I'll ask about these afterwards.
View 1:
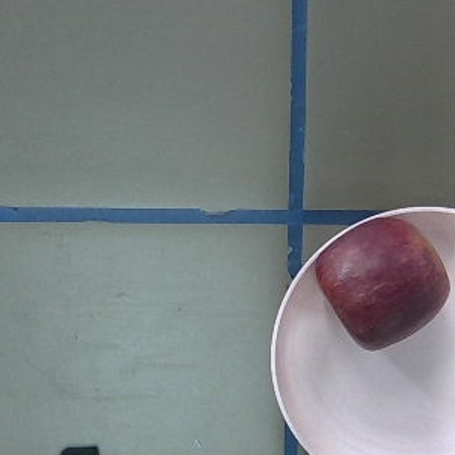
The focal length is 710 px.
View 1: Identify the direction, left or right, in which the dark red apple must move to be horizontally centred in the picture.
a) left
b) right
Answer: a
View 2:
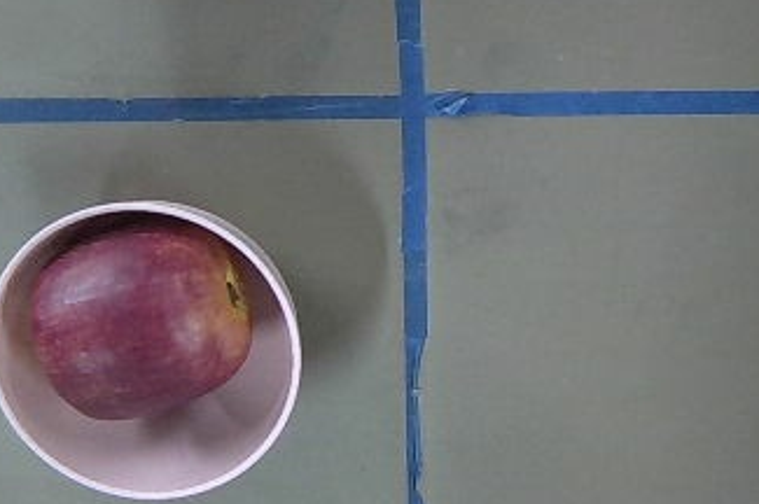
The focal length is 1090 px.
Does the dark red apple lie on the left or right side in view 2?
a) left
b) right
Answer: a
